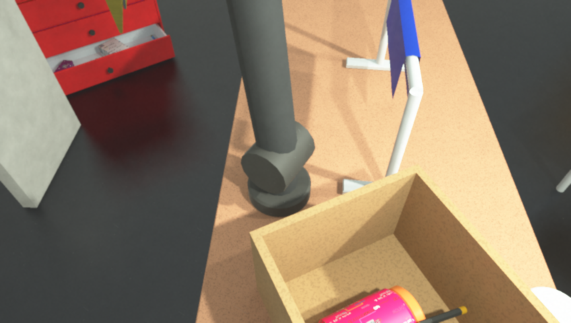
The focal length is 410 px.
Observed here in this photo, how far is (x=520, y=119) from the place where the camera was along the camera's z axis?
180.8cm

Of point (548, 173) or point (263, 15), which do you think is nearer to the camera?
point (263, 15)

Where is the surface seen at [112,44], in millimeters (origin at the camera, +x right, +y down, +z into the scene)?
(-866, -589, 2063)

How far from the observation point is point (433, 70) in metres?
1.004

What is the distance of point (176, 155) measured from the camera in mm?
1680

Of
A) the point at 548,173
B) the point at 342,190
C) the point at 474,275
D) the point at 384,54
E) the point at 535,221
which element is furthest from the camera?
the point at 548,173

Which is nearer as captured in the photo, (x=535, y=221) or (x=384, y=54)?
(x=384, y=54)

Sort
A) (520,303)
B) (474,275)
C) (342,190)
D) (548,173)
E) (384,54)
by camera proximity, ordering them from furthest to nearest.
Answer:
(548,173) > (384,54) > (342,190) > (474,275) > (520,303)

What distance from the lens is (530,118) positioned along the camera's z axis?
1.813 meters

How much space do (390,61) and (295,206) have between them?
1.028 ft

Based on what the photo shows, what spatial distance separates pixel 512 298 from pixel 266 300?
31.5 centimetres

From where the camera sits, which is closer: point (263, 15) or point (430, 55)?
point (263, 15)

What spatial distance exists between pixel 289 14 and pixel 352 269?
79.2 centimetres

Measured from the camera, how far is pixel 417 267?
2.180 ft

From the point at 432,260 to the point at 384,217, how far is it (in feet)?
0.308

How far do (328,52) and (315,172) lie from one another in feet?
1.308

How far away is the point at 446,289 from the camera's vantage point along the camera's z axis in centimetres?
60.8

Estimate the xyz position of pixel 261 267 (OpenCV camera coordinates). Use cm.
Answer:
(-3.0, 13.4, 52.1)

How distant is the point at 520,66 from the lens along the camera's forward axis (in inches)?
80.97

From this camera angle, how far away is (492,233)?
2.322 feet

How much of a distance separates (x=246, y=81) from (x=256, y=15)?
0.103 m

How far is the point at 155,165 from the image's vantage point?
1646 millimetres

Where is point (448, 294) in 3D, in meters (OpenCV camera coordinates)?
(0.241, 0.196, 0.607)
